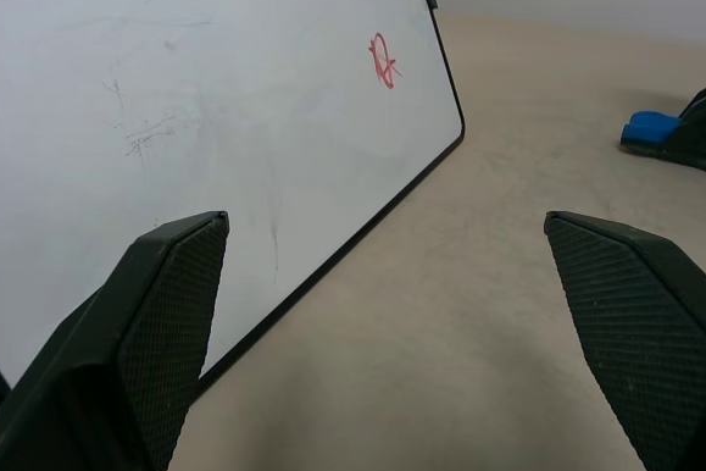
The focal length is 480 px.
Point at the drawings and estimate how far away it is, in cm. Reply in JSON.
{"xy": [381, 59], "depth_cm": 24.6}
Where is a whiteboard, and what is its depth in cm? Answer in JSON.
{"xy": [192, 77], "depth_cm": 16.4}
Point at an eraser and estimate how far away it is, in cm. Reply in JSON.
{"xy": [650, 129], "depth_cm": 28.3}
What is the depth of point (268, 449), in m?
0.144
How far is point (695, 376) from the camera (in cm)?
6.2
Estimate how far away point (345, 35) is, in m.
0.226
